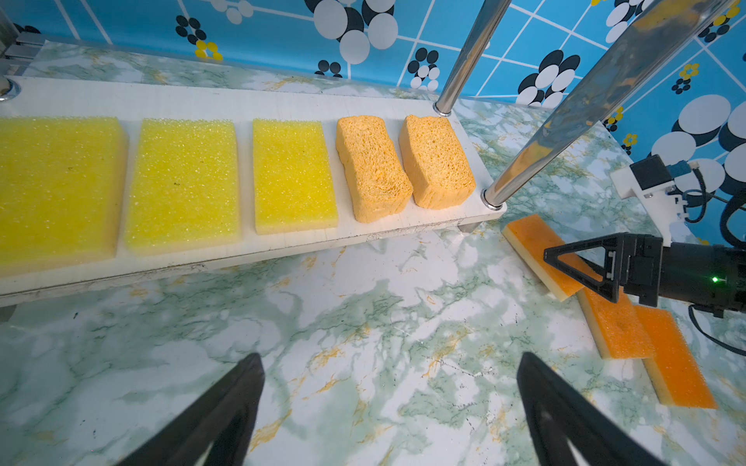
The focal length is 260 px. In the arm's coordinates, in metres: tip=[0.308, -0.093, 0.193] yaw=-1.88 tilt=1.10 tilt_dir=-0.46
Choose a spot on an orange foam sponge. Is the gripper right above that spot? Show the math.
Orange foam sponge: pixel (623, 340)
Going straight down, the gripper lands at: (330, 395)
Offset right in the picture ≈ 0.367 m
Offset up in the picture ≈ 0.055 m
Picture right, in the arm's axes = (cos(yaw), sin(yaw)) = (cos(-1.88), sin(-1.88)) = (-0.304, -0.953)
Picture up, in the arm's axes = (-sin(yaw), cos(yaw)) = (0.953, -0.304)
Move = offset right · picture right + offset up · picture up = 0.367 · (-0.304, -0.953) + 0.055 · (0.953, -0.304) = (-0.059, -0.366) m
Target = tip + move = (0.308, -0.093) + (-0.059, -0.366) = (0.249, -0.459) m
Length of the move = √((-0.059)² + (-0.366)²) = 0.371 m
Lined up (within 0.02 m)? 0.371 ≥ 0.02, so no
